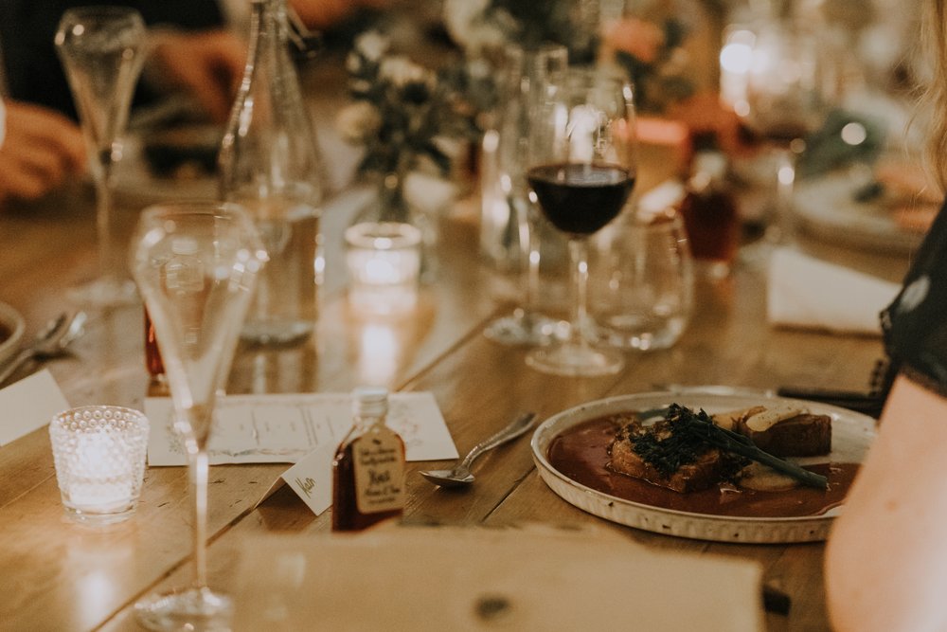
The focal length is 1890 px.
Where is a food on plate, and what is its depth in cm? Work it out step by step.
Pixel: (719, 447)
Edge pixels: (609, 451), (829, 443)
Size in the image = √((829 − 609)² + (451 − 443)²) = 220 px
True size ≈ 17.3 cm
Distance from the camera = focal length × true size ÷ size in the image = 1890 × 17.3 ÷ 220 = 148.6 cm
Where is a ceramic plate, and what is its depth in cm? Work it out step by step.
Pixel: (690, 522)
Edge pixels: (537, 465), (858, 462)
Size in the image = √((858 − 537)² + (465 − 462)²) = 321 px
True size ≈ 25.0 cm
Distance from the camera = focal length × true size ÷ size in the image = 1890 × 25.0 ÷ 321 = 147.2 cm
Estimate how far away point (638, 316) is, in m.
1.972
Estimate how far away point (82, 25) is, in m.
2.023
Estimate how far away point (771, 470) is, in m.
1.489
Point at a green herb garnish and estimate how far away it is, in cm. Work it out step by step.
Pixel: (703, 436)
Edge pixels: (631, 434), (828, 479)
Size in the image = √((828 − 631)² + (479 − 434)²) = 202 px
True size ≈ 15.8 cm
Distance from the camera = focal length × true size ÷ size in the image = 1890 × 15.8 ÷ 202 = 147.8 cm
